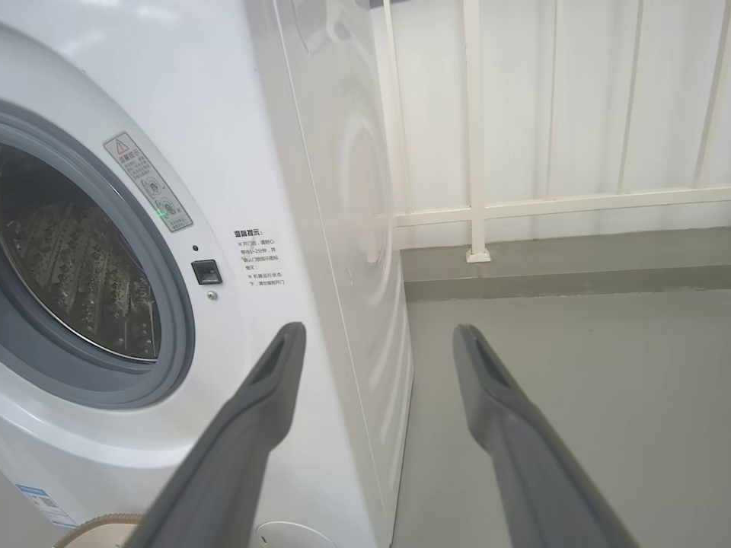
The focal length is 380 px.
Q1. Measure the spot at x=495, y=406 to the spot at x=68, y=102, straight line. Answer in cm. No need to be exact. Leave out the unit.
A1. 34

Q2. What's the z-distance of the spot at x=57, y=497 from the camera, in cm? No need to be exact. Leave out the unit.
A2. 52

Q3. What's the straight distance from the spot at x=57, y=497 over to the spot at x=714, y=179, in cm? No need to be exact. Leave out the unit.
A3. 151

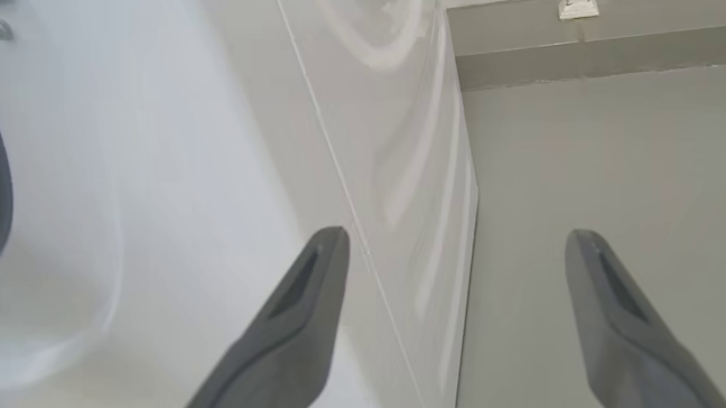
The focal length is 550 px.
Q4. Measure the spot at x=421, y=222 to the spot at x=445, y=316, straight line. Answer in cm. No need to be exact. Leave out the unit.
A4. 10

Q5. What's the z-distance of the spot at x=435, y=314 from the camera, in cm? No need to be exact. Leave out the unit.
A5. 44

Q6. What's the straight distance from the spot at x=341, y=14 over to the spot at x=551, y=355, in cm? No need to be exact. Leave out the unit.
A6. 38

